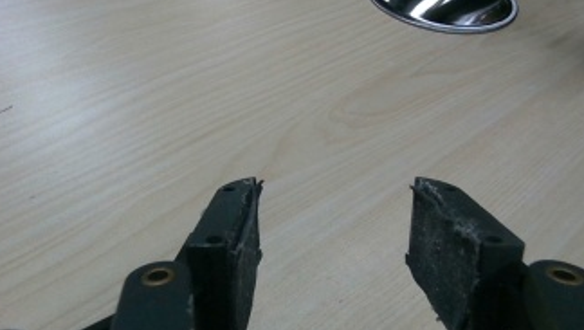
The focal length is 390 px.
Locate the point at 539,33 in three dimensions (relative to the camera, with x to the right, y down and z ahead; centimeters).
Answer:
(23.5, -12.5, 36.5)

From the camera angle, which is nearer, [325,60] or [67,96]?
[67,96]

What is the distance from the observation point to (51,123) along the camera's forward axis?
241 mm

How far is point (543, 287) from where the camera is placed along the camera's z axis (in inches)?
2.36

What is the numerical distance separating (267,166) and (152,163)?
0.214 feet

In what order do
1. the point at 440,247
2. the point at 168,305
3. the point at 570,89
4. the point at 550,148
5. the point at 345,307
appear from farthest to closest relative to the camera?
the point at 570,89 → the point at 550,148 → the point at 345,307 → the point at 440,247 → the point at 168,305

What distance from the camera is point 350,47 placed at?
0.323 metres

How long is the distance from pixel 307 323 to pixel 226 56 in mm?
212

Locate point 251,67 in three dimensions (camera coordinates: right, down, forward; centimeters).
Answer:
(-3.0, -7.2, 29.5)

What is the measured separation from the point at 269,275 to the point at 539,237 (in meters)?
0.146

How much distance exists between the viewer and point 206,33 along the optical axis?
0.324 meters

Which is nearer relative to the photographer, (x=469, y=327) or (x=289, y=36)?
(x=469, y=327)

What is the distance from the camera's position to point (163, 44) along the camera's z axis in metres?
0.309

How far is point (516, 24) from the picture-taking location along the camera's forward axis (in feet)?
1.225

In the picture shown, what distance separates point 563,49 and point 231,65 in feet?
0.971

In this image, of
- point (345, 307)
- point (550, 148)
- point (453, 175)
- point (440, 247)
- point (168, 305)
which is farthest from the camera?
point (550, 148)

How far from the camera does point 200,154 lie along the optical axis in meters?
0.231

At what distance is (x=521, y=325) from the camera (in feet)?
0.212

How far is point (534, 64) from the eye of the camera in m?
0.326

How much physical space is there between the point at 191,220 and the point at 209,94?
104 mm

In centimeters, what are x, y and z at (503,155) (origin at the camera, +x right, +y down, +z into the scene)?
(13.6, -0.6, 24.6)

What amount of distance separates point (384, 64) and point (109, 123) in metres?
0.205

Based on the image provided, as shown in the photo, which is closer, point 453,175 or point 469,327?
point 469,327
